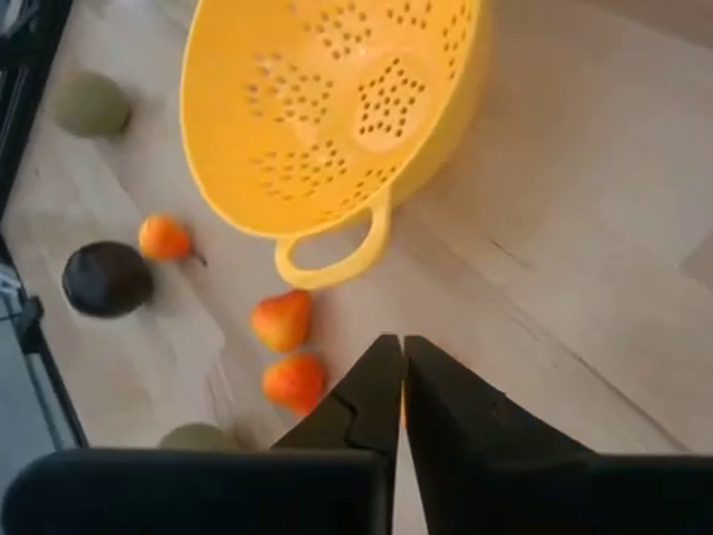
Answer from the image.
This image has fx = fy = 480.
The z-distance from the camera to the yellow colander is 25.4 centimetres.
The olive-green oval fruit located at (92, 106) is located 38.2 centimetres from the end effector's fingertips.
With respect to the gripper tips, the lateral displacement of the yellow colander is 2.8 centimetres left.
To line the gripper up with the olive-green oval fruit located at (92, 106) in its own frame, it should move 22.5 centimetres left and 4.6 centimetres up.
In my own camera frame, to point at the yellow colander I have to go up.
